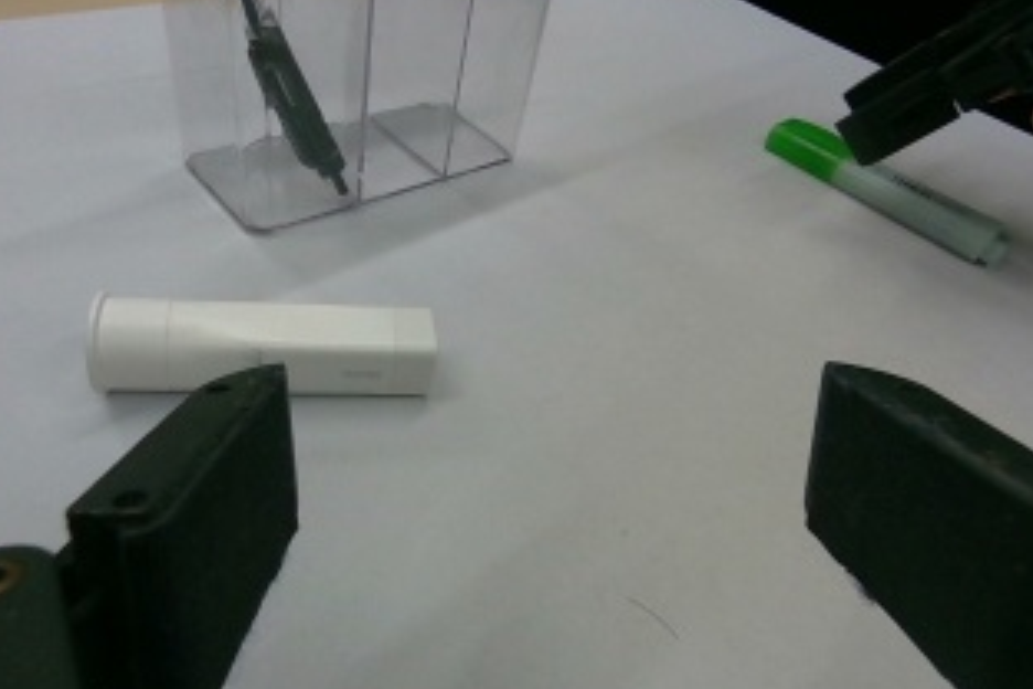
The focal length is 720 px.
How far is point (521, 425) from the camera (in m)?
0.207
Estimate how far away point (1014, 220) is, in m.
0.364
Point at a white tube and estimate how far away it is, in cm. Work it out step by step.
Position in the image: (259, 346)
Edges: (87, 344), (435, 349)
Apparent size = √((435 - 87)² + (349 - 344)²) = 348 px
Real size ≈ 8.6 cm
Depth = focal length × real size / apparent size = 720 × 8.6 / 348 = 17.8 cm
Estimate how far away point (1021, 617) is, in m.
0.069
